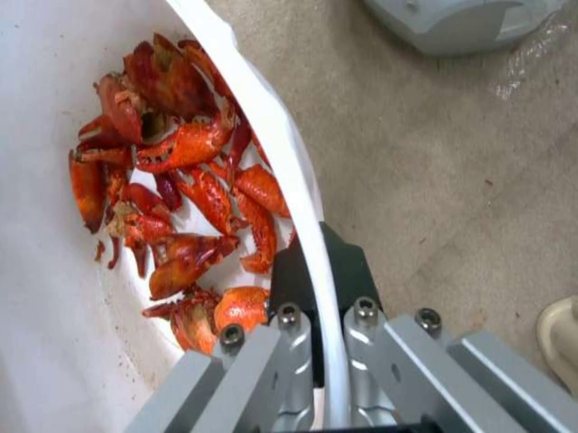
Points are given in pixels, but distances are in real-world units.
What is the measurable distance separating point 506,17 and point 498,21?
1.2cm

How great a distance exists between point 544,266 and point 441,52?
16.26 inches

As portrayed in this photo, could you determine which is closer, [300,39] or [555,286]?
[555,286]

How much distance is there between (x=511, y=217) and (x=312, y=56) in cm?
56.8

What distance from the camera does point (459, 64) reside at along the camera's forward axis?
0.680 metres

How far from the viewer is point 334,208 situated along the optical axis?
0.794 meters

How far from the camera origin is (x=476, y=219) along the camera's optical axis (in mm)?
674

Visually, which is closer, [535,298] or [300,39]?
[535,298]

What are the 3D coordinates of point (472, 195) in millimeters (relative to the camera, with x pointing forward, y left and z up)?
(676, -427, 40)

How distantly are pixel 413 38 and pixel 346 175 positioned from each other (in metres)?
0.280

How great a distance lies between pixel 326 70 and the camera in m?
0.804

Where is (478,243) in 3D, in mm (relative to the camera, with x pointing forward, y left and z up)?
(672, -438, -42)

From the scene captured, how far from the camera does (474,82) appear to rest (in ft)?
2.193

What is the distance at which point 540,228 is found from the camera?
24.76 inches

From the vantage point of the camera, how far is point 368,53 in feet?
2.501

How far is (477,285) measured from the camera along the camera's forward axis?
67.2 cm

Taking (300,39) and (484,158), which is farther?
(300,39)

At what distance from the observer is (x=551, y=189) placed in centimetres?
62.0

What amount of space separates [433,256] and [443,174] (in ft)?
0.487

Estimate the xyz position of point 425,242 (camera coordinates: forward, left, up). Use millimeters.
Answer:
(712, -334, -43)

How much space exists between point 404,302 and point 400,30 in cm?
47.7
